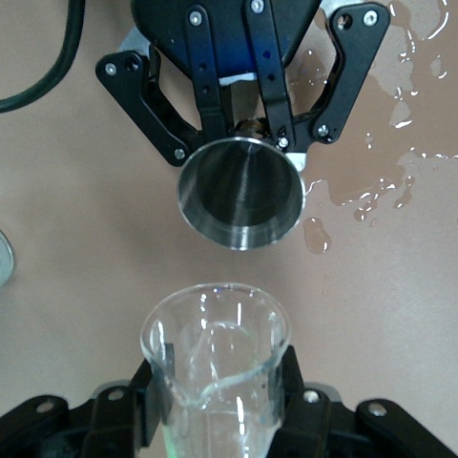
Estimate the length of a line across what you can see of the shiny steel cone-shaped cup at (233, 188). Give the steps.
True size ≈ 4.7 cm
Edges: (184, 164), (296, 220)
Size in the image = √((296 − 184)² + (220 − 164)²) = 125 px
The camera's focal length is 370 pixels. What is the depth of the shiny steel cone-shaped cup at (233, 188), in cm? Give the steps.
Distance = focal length × true size ÷ size in the image = 370 × 4.7 ÷ 125 = 13.9 cm
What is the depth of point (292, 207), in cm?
14.2
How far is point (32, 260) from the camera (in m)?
0.30
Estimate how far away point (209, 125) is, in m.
0.16
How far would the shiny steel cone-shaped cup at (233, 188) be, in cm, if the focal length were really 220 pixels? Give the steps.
Distance = focal length × true size ÷ size in the image = 220 × 4.7 ÷ 125 = 8.3 cm
